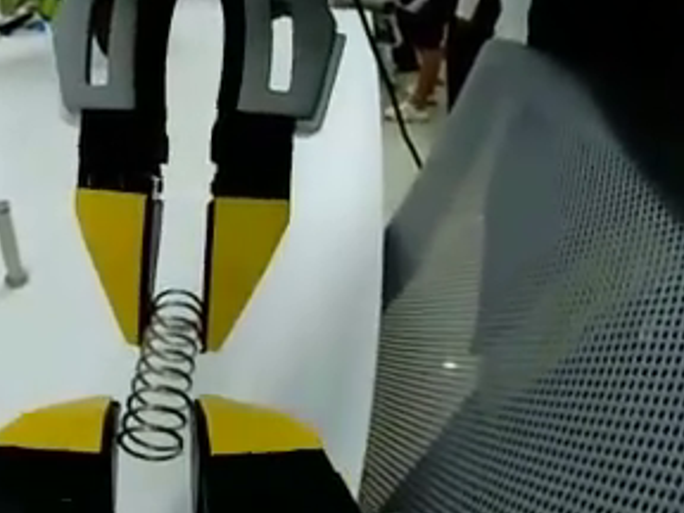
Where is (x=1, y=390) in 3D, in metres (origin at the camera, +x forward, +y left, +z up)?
(0.204, 0.162, -0.076)

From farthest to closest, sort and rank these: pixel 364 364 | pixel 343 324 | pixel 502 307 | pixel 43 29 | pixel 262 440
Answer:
pixel 43 29
pixel 343 324
pixel 364 364
pixel 502 307
pixel 262 440

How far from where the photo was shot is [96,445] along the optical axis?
0.271ft

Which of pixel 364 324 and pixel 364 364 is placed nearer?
pixel 364 364

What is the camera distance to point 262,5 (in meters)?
0.125

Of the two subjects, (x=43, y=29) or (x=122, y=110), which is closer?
(x=122, y=110)

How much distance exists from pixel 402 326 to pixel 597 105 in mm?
165

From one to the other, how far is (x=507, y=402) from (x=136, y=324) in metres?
0.149

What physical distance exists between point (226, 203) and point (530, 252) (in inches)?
6.18

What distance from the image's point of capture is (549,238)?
0.219 metres

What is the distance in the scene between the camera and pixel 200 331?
5.63 inches

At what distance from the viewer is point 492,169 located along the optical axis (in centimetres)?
28.4

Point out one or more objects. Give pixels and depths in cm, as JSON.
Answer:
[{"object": "bare pin", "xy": [5, 245], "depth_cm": 25.6}]

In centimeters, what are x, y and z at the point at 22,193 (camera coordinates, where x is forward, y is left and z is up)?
(36.9, 27.3, 4.9)

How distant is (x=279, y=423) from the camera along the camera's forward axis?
0.097 m

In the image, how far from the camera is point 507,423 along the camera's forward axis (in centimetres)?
19.0

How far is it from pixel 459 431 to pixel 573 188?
0.116 m

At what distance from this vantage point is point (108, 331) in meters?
0.258
